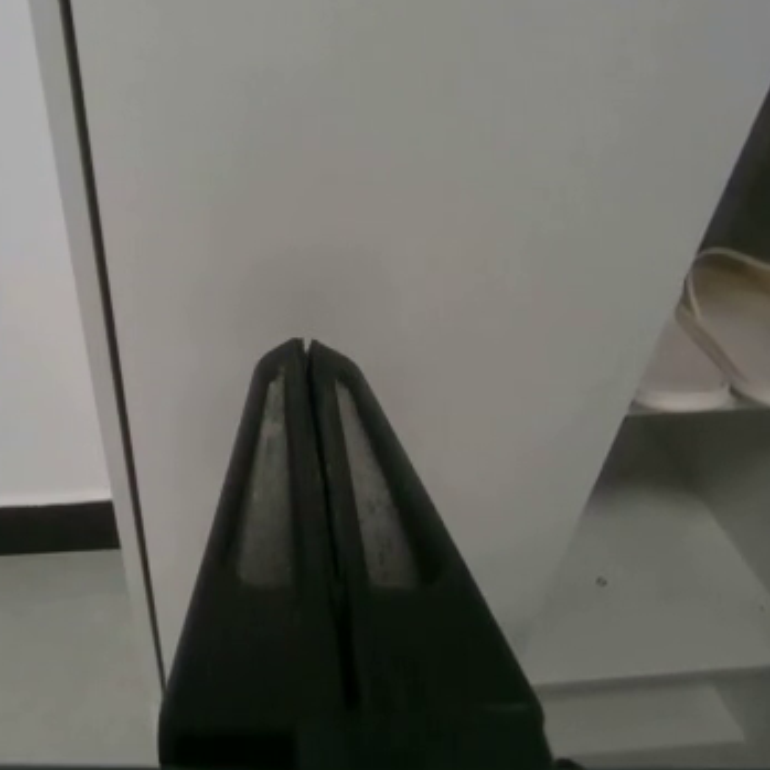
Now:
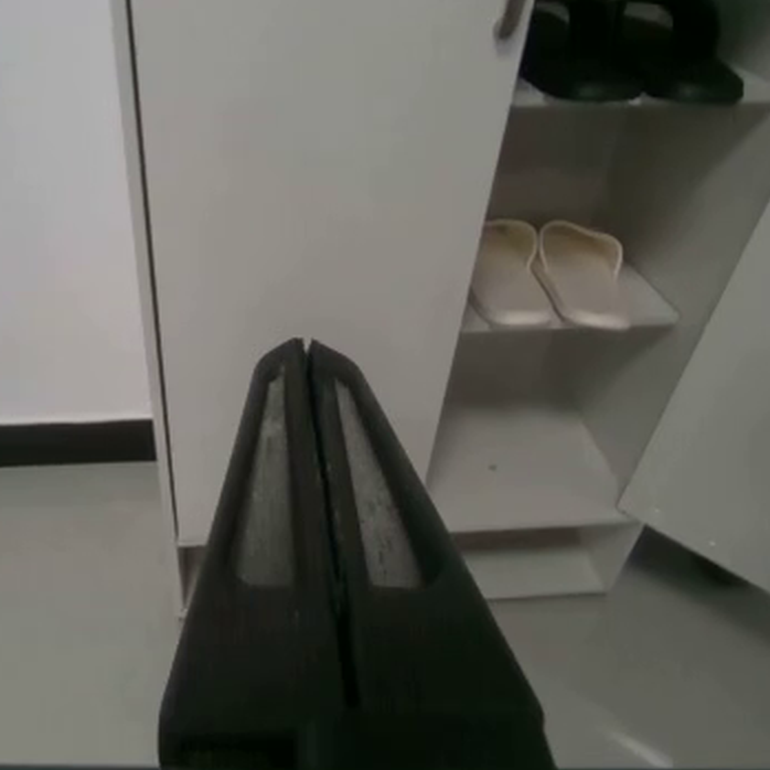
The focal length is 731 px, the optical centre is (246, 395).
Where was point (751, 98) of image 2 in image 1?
out of view
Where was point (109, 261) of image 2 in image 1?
[69, 302]
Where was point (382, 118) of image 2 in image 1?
[528, 76]
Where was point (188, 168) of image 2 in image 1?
[156, 175]
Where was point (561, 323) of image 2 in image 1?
[735, 402]
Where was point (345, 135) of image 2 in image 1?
[454, 111]
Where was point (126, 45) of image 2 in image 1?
out of view
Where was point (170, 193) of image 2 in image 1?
[125, 221]
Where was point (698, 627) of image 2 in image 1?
out of view
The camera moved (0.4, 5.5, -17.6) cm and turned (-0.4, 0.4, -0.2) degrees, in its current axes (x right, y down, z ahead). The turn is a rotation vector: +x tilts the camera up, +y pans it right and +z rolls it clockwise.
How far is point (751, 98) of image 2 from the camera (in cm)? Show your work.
Same point in image 1: out of view, so can't triangulate
Depth ≈ 43.4 cm
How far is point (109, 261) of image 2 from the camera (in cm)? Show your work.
Same point in image 1: (69, 302)
Lens distortion: small
Without the rotation = (69, 302) rotated by (0.4, -0.4, 0.2) degrees = (64, 296)
Parallax in x = 64 − 109 = -45 px
Pixels from centre = 64 − 246 = -182 px
Depth = (focal length × move right − pixels from centre × move ahead) ÷ parallax = (731 × 0.4 − (-182) × (-17.6)) ÷ (-45) = (292.4 − 3203.2) ÷ (-45) = -2910.8 ÷ (-45) = 64.7 cm
